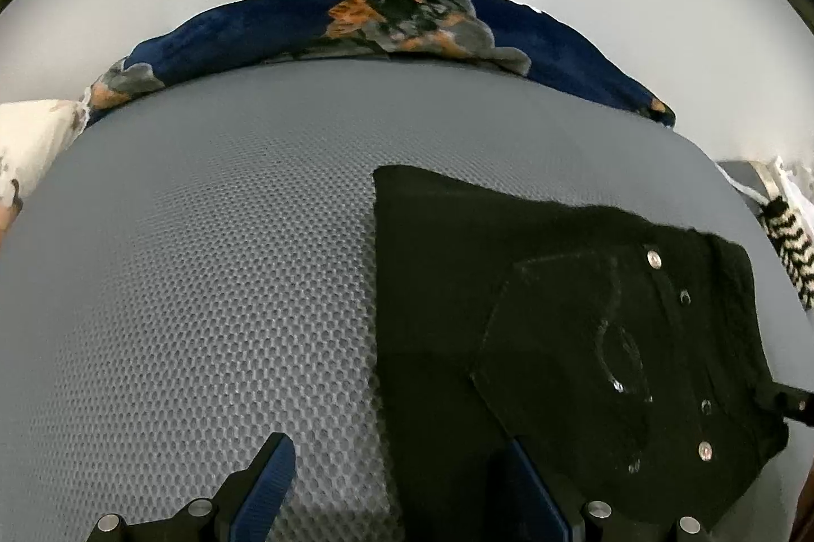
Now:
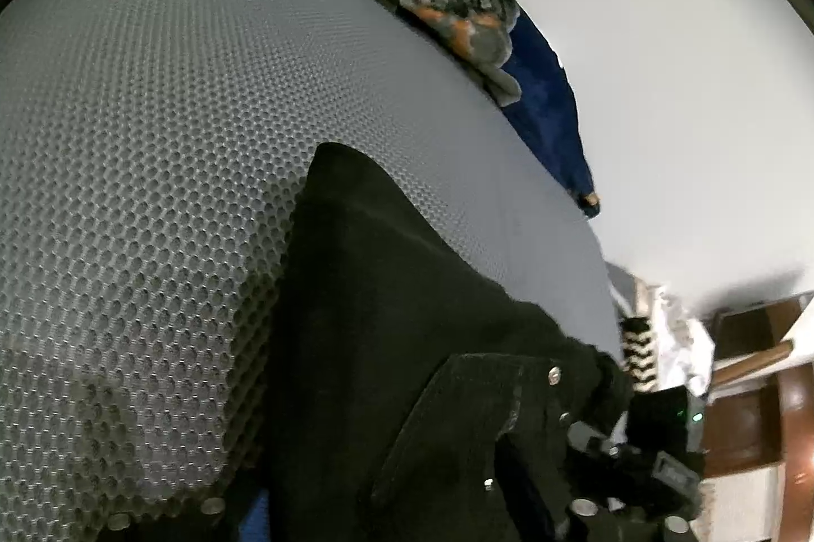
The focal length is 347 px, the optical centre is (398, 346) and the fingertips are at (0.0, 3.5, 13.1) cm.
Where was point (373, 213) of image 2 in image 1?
[410, 194]
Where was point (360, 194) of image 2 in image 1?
[397, 187]
